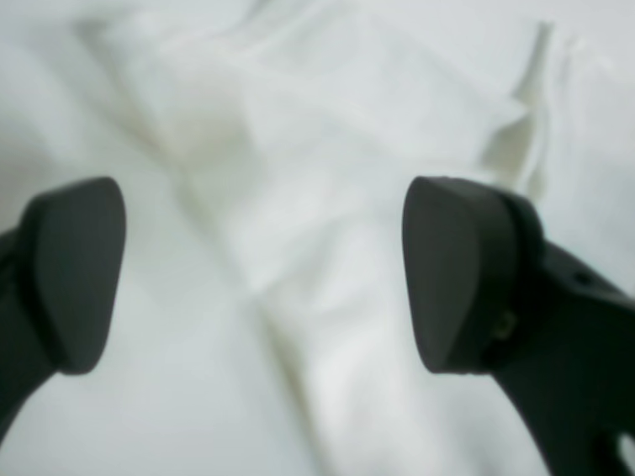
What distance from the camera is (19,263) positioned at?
7.1cm

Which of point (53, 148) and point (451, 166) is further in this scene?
point (451, 166)

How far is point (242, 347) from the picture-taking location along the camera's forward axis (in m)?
0.160

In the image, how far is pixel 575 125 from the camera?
23.9cm

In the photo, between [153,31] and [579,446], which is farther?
[153,31]

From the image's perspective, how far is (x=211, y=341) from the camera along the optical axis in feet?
0.520

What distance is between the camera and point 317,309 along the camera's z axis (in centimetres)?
17.2

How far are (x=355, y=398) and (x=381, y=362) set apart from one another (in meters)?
0.017

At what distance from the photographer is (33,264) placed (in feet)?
0.233

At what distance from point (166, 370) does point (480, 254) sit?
117 millimetres

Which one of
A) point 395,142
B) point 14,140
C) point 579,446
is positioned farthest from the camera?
point 395,142

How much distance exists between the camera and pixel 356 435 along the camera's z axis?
157mm

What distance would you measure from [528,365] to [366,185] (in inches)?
4.87

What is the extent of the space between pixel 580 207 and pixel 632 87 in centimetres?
9.7

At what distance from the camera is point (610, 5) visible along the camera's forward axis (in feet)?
0.935

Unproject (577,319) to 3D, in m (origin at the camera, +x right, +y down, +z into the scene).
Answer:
(0.038, 0.012, 0.070)

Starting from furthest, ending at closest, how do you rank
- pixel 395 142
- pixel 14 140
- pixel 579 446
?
1. pixel 395 142
2. pixel 14 140
3. pixel 579 446

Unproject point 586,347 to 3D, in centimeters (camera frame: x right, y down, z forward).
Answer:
(3.8, 1.6, 6.9)

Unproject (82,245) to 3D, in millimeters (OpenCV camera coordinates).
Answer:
(-46, 1, 85)

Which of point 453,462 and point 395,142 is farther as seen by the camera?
point 395,142

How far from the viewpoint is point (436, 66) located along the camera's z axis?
0.231 meters

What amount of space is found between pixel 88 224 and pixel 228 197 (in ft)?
0.297
